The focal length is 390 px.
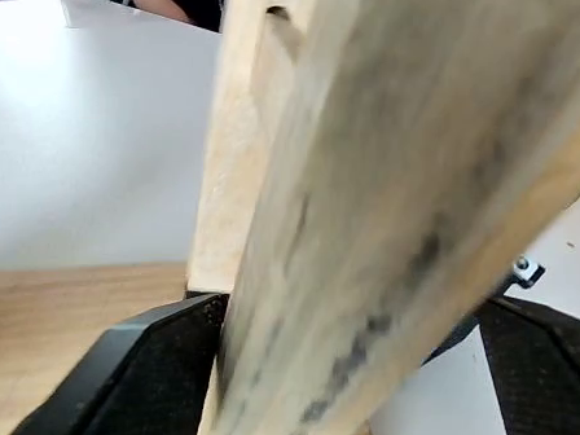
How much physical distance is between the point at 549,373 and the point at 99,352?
0.245ft

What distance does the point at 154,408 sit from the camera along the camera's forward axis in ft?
0.218

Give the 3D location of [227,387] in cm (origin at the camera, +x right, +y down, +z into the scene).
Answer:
(-1.5, 4.1, 9.1)

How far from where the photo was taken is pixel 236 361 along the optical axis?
0.285 ft

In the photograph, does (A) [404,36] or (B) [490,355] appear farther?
(B) [490,355]

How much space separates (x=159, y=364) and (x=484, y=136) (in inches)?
2.54

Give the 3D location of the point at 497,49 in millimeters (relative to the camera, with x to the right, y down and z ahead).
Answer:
(27, -21, 52)

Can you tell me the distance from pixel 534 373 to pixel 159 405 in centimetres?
6.7

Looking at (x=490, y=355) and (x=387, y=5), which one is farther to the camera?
(x=490, y=355)

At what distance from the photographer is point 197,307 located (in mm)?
83

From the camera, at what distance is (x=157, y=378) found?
68mm

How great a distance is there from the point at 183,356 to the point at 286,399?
24mm

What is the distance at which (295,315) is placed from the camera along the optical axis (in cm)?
7.2

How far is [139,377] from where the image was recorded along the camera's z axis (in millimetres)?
64

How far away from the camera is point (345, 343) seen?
0.229 feet

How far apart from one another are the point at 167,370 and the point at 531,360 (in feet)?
0.218

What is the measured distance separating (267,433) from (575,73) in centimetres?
9.1

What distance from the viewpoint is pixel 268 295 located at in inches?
3.01

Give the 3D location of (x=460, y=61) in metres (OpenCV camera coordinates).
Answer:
(0.023, -0.020, 0.053)

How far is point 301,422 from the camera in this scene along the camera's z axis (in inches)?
3.30
